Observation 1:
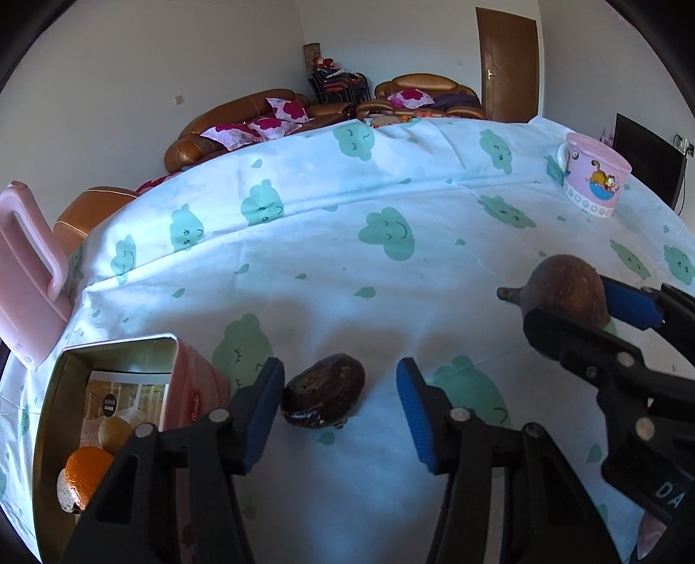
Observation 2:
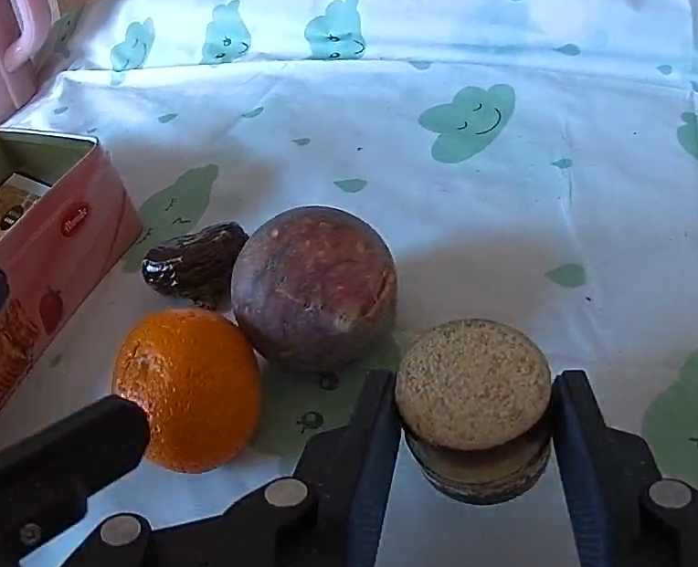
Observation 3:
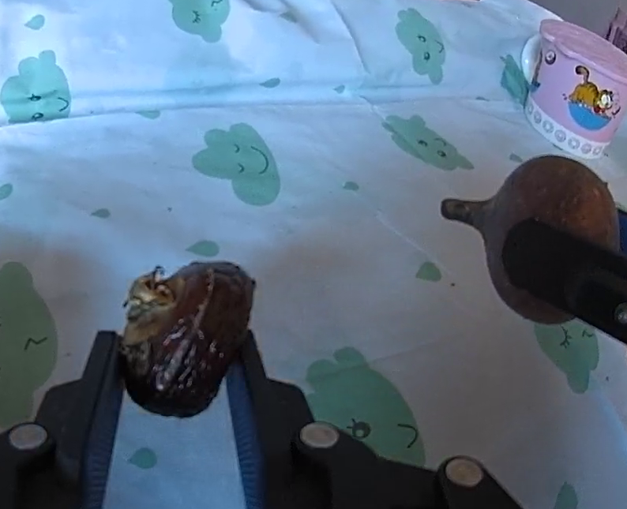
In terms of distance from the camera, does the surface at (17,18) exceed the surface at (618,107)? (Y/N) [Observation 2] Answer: Y
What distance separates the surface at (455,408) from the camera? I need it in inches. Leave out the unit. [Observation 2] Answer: 4.2
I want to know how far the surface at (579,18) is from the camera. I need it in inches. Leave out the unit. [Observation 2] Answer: 10.6
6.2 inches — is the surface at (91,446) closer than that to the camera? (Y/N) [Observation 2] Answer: Y
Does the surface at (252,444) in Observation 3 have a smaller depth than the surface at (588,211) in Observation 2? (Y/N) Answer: Y
